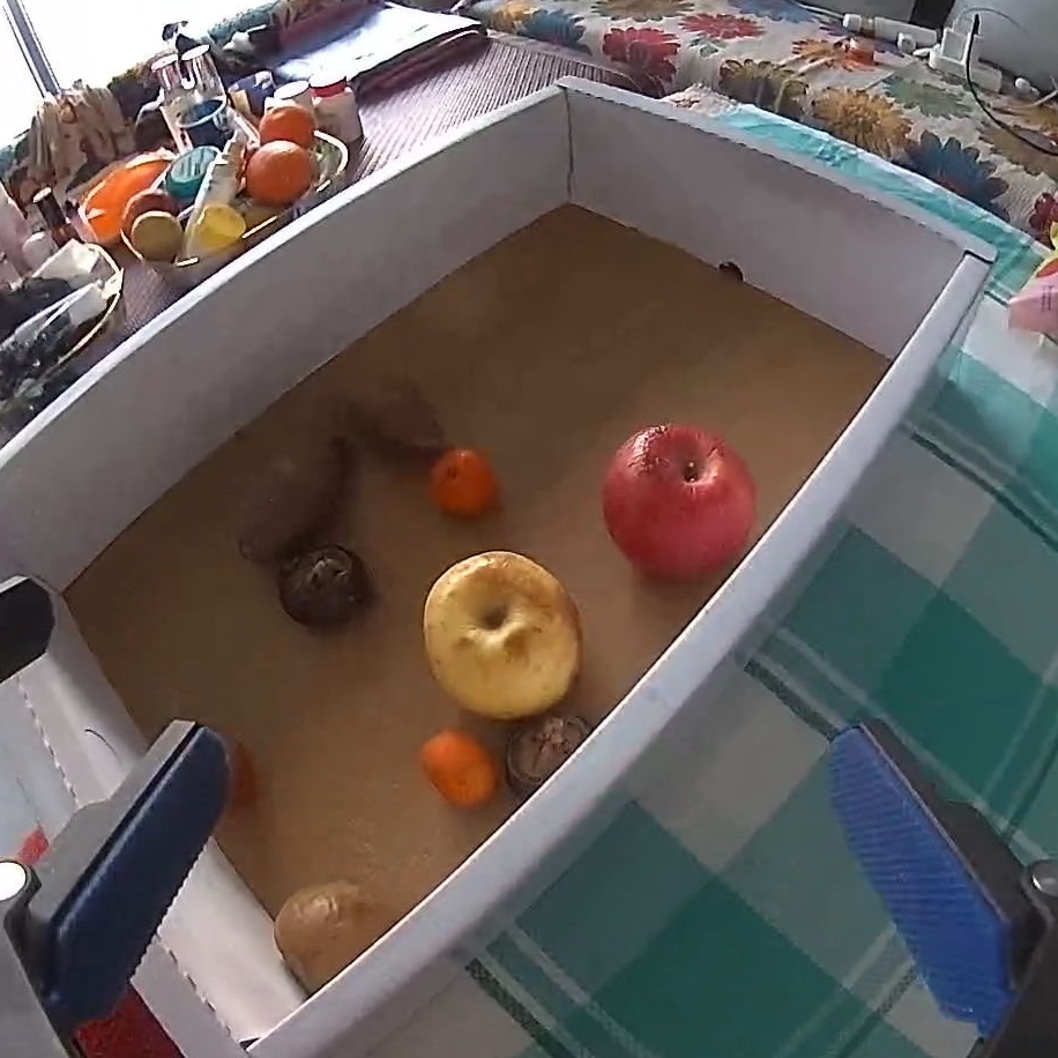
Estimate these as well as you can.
**Question:** Now determine: the floral cover at (676,32) or the red apple at (676,491), which is farther from the camera?
**Answer:** The floral cover

**Question:** How far back from the lens is the white box at (824,240)?
**Answer:** 14.4 inches

**Question:** Tell me how wide the red apple at (676,491) is.
**Answer:** 2.6 inches

